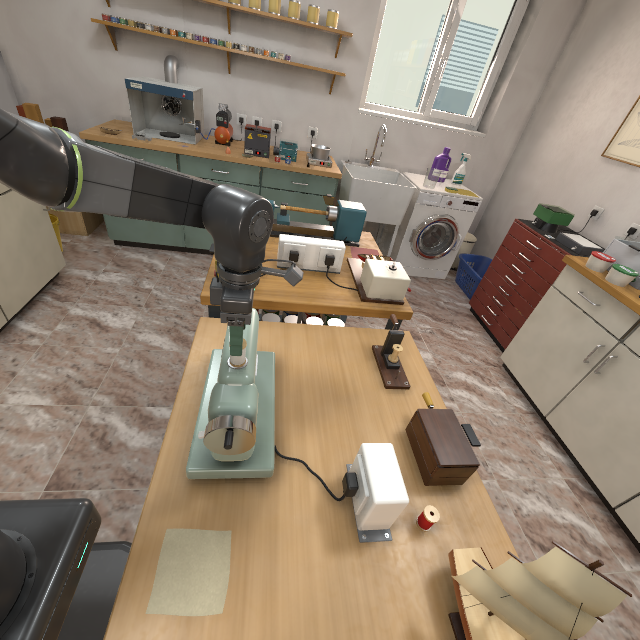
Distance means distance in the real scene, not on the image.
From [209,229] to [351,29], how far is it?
2948 millimetres

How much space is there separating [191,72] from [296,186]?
120.5 centimetres

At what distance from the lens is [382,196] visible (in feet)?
8.859

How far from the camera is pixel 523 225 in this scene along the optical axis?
2.381m

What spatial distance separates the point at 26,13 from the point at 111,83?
0.573 m

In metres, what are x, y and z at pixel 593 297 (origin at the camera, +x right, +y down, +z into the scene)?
(1.456, -0.120, 1.718)

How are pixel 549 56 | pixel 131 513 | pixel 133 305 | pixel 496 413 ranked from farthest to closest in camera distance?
pixel 549 56, pixel 133 305, pixel 496 413, pixel 131 513

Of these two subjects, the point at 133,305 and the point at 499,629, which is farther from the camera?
the point at 133,305

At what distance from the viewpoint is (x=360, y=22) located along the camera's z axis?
246.0 cm

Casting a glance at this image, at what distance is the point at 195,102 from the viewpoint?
236.2 cm

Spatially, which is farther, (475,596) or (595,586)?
(475,596)

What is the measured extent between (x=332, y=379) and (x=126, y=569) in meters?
0.606

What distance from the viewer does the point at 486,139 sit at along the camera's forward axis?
3.072m

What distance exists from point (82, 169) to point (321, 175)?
8.085ft

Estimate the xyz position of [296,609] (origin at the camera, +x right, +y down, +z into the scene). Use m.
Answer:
(-0.040, 0.488, 0.544)

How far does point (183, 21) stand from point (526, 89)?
286.6 cm

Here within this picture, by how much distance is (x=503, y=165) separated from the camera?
3241mm

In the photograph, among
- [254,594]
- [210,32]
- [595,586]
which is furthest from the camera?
[210,32]

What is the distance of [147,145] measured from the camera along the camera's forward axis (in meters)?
2.289

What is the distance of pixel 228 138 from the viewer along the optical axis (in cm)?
255.4

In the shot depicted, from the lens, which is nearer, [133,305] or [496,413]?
[496,413]

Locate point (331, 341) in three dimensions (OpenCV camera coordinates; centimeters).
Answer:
(3.9, 7.3, 109.8)

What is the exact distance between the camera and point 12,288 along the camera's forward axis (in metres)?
1.837
